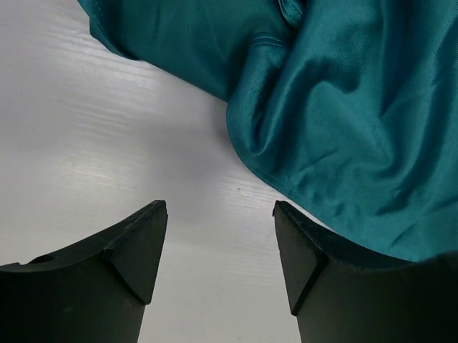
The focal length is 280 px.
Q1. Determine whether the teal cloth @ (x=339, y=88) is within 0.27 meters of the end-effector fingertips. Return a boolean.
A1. True

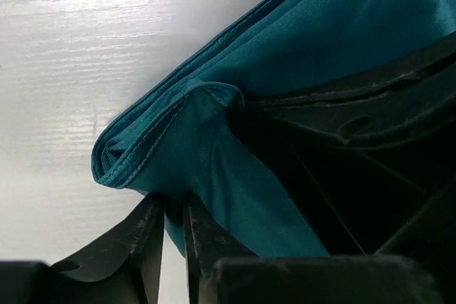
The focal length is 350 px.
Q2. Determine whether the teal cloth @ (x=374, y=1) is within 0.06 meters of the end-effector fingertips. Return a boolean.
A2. False

